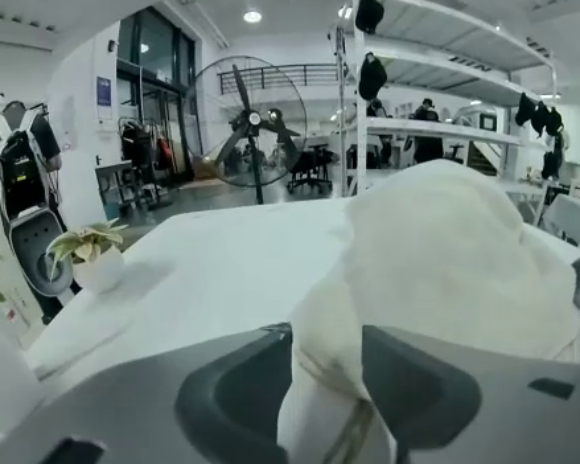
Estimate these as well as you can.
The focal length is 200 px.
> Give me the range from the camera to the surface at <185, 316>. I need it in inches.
6.1
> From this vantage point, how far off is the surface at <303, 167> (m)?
2.545
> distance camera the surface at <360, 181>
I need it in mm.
1109
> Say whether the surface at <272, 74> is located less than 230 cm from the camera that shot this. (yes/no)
Yes.
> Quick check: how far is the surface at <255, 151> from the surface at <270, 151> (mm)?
99
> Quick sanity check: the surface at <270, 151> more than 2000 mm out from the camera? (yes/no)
No.
